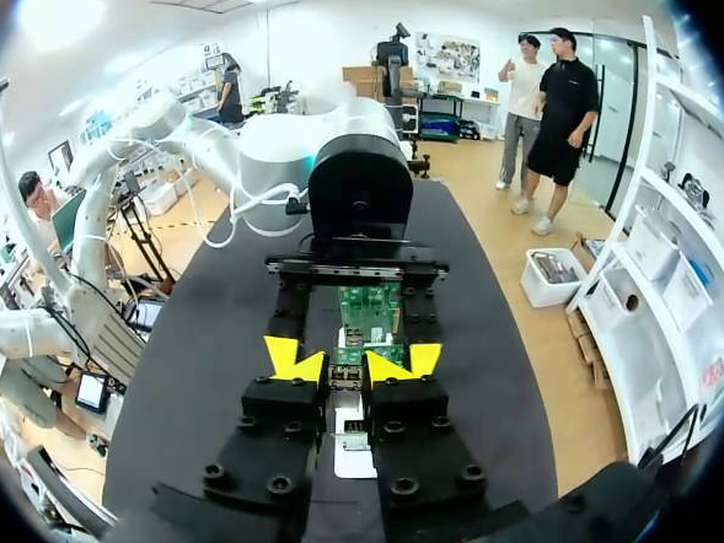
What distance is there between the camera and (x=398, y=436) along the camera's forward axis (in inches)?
2.62

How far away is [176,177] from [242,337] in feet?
10.59

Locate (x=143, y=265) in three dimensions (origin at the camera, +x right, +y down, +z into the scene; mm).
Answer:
(-1856, -26, 1632)

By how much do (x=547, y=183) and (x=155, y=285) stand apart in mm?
4073

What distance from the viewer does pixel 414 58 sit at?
9.766ft

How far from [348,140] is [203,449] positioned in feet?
1.32

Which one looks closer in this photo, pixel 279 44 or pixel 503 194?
pixel 503 194

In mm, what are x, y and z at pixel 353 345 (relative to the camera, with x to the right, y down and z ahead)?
(-7, 63, 215)

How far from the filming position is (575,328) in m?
1.10

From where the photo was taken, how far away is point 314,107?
3.14 m

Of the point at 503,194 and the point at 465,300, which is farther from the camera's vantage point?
the point at 503,194

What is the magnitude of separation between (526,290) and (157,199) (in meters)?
3.44

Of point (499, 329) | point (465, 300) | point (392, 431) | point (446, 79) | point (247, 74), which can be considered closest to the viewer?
point (392, 431)

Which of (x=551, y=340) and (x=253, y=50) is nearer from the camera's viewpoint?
(x=551, y=340)

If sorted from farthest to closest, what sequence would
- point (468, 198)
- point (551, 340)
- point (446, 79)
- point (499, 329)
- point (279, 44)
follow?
point (446, 79)
point (279, 44)
point (468, 198)
point (551, 340)
point (499, 329)

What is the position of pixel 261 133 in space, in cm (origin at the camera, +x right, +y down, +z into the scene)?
(-12.3, -16.8, 26.8)

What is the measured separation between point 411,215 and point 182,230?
2.24 metres

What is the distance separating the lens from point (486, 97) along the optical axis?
3.36 meters

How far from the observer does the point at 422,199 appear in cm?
67.4

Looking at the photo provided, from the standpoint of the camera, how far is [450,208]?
2.092 feet

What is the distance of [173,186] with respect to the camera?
91.88 inches

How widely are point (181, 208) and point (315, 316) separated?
9.122 feet

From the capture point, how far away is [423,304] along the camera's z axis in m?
0.17
